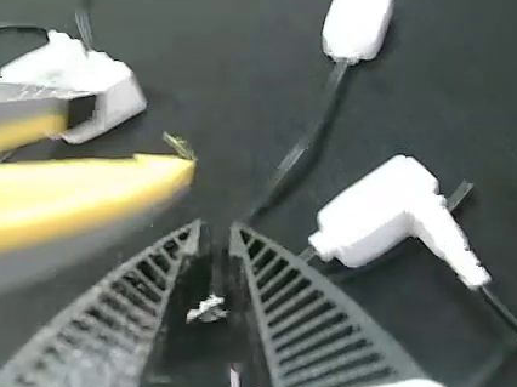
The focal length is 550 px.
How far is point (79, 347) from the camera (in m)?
0.087
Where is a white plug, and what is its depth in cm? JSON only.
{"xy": [359, 15], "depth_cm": 31.3}
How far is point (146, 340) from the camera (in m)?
0.090
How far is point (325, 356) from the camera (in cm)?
8.6
